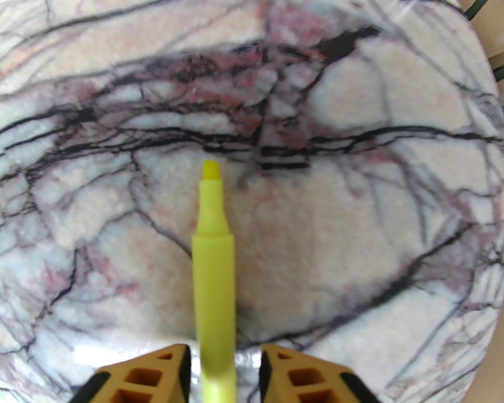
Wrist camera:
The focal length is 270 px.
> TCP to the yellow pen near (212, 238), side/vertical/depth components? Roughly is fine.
Left: 7 millimeters / up: 34 millimeters / forward: 16 millimeters
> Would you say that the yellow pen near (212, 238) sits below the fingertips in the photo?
No
